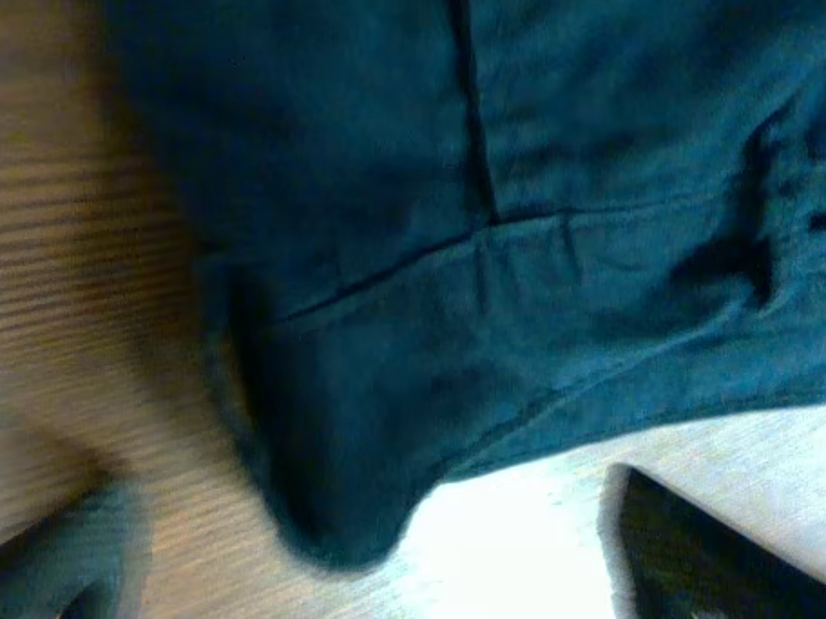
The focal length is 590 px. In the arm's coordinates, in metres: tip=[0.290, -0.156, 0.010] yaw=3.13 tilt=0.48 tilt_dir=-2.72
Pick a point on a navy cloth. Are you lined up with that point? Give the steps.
Navy cloth: pixel (547, 178)
Where the gripper would land: (331, 450)
Gap right in the picture ≈ 0.048 m
Gap up in the picture ≈ 0.050 m
Picture right, in the arm's axes = (cos(yaw), sin(yaw)) = (cos(3.13), sin(3.13)) = (-1.000, 0.012)
Picture up, in the arm's axes = (-sin(yaw), cos(yaw)) = (-0.012, -1.000)
Move = gap right × picture right + gap up × picture up = 0.048 × (-1.000, 0.012) + 0.050 × (-0.012, -1.000) = (-0.049, -0.049) m
New position = tip + move = (0.290, -0.156) + (-0.049, -0.049) = (0.241, -0.205) m
Length of the move = √((-0.049)² + (-0.049)²) = 0.069 m
Lined up (within 0.02 m)? 0.069 ≥ 0.02, so no
